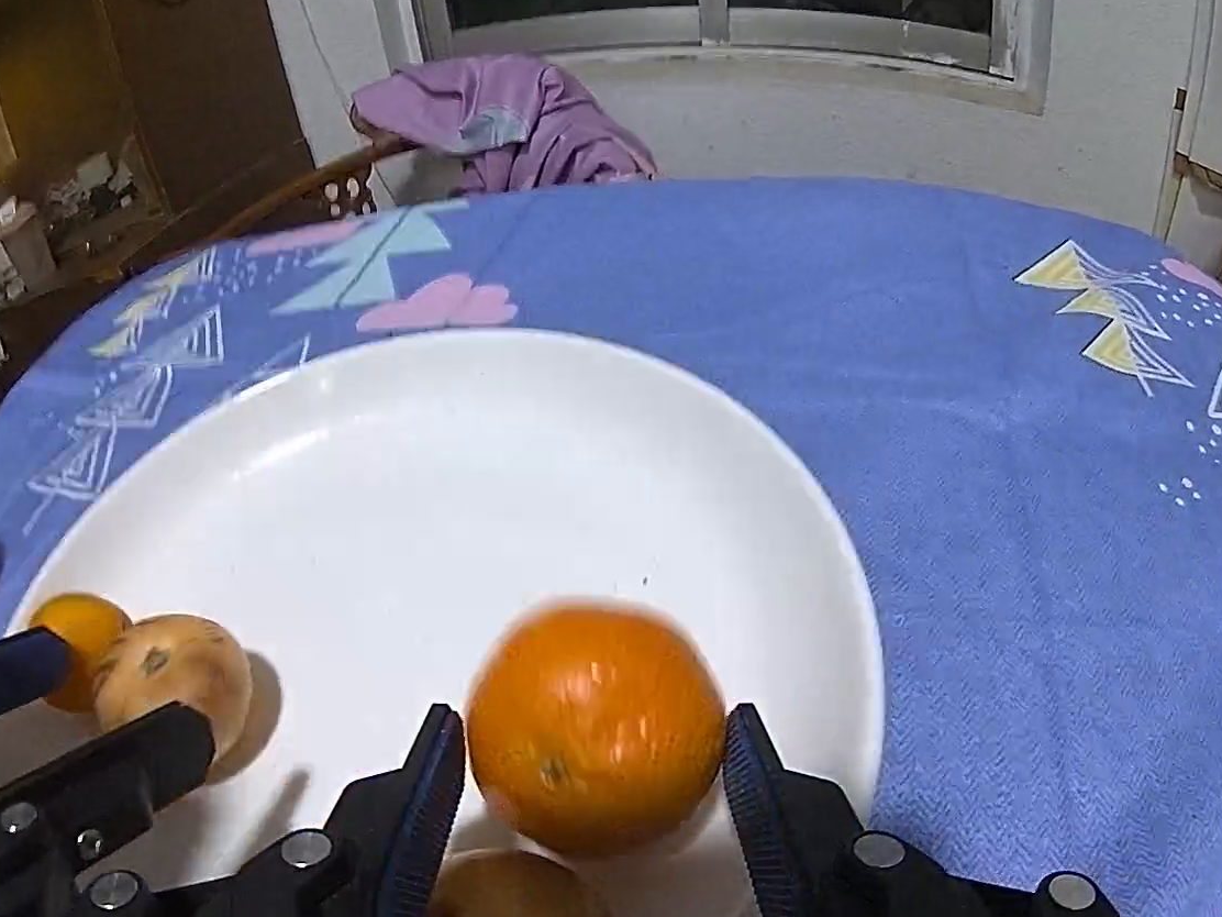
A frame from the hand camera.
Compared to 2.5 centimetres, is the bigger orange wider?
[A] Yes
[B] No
[A]

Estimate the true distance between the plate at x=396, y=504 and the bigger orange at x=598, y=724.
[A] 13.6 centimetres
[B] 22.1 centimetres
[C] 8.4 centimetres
[A]

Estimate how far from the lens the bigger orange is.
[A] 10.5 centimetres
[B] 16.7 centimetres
[A]

